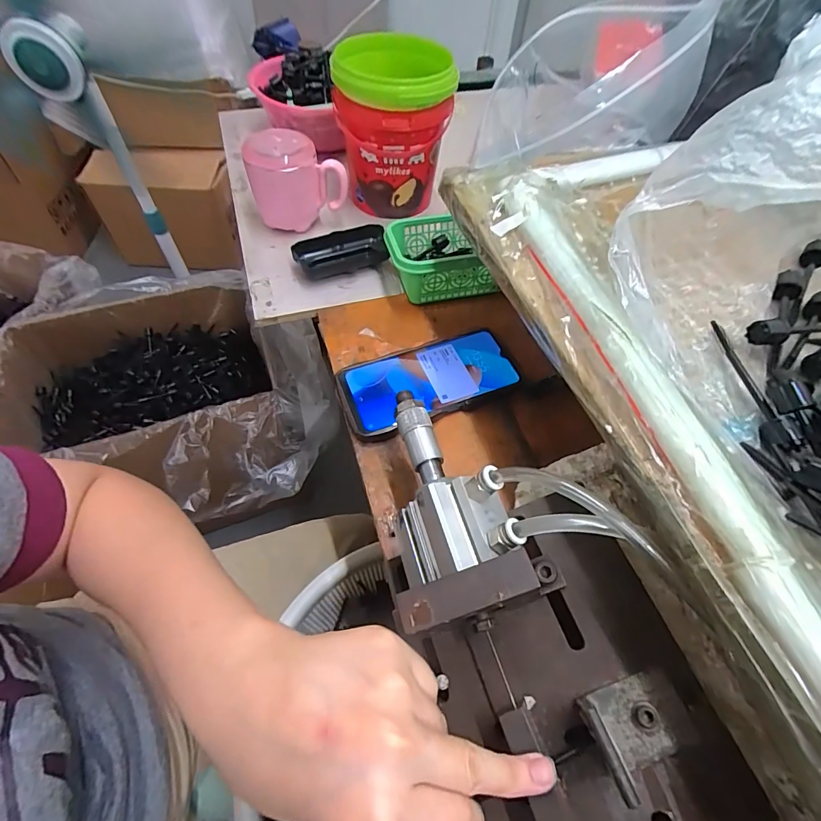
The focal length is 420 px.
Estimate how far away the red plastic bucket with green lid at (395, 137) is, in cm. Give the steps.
Opposite edges: (394, 32), (394, 219)
Physical size across the view ≈ 22.6 cm
Apparent size = 219 - 32 = 187 px
Depth = focal length · physical size / apparent size = 420 · 22.6 / 187 = 50.8 cm
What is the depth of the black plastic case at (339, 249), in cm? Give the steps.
Opposite edges: (294, 261), (385, 242)
Physical size across the view ≈ 10.7 cm
Apparent size = √((385 - 294)² + (261 - 242)²) = 93 px
Depth = focal length · physical size / apparent size = 420 · 10.7 / 93 = 48.3 cm
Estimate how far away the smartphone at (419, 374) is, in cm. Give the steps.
Opposite edges: (346, 413), (511, 363)
Physical size across the view ≈ 16.1 cm
Apparent size = √((511 - 346)² + (413 - 363)²) = 172 px
Depth = focal length · physical size / apparent size = 420 · 16.1 / 172 = 39.3 cm
